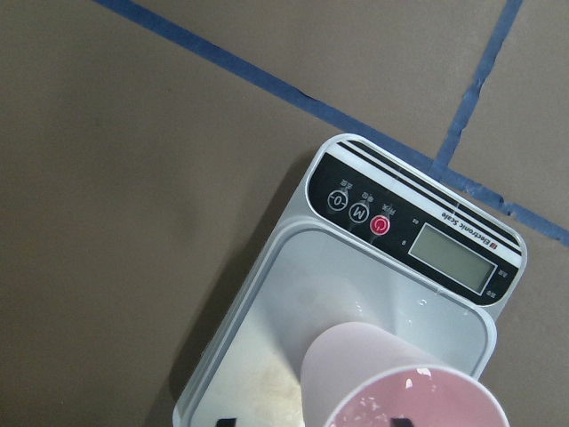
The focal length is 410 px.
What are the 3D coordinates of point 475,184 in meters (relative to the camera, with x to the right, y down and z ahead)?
(0.122, -0.020, 0.266)

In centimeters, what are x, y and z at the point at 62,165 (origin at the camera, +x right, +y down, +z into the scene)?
(-13.0, -3.0, 24.1)

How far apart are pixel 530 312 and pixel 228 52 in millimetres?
258

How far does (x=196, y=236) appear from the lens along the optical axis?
25.1cm

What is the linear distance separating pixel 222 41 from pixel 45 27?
100mm

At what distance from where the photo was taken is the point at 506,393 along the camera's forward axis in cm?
27.9

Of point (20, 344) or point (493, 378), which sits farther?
point (493, 378)

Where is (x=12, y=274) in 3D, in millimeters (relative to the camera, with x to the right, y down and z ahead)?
(-161, 35, 243)

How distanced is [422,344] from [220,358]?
0.115m

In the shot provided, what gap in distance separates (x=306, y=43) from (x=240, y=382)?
0.658ft

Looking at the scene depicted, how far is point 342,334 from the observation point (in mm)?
216

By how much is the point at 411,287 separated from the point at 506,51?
0.163 meters

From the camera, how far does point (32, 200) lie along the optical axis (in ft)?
0.792

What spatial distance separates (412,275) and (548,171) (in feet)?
0.415

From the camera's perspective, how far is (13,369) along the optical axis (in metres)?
0.245

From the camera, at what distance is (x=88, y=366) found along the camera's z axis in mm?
250

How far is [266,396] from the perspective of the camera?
229mm

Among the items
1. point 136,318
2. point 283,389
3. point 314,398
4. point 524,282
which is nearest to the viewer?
point 314,398

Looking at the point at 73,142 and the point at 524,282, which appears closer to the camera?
the point at 73,142

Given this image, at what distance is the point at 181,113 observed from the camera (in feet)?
0.806

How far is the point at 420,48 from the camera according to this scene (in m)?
0.257

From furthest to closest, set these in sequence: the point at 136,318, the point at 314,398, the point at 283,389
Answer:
1. the point at 136,318
2. the point at 283,389
3. the point at 314,398

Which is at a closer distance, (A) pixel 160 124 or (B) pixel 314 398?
(B) pixel 314 398
